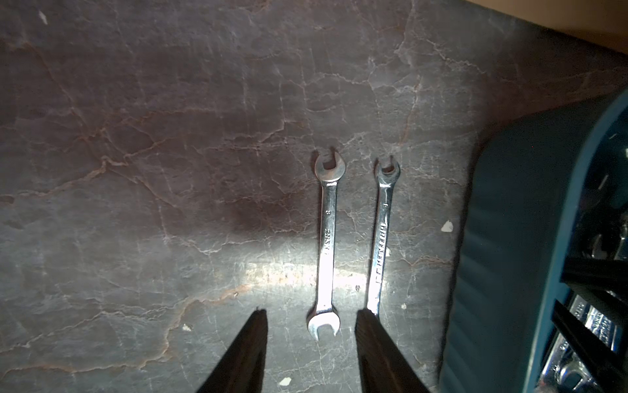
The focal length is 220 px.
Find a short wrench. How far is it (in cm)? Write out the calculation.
Location: (328, 245)
Endpoints: (323, 325), (329, 165)
Apparent span = √((329 - 323)² + (325 - 165)²) = 160 px
Actual span ≈ 10.4 cm
Depth = focal length · actual span / apparent span = 220 · 10.4 / 160 = 14.3 cm
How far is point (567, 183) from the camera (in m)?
0.092
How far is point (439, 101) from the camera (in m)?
0.145
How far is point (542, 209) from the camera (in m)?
0.104
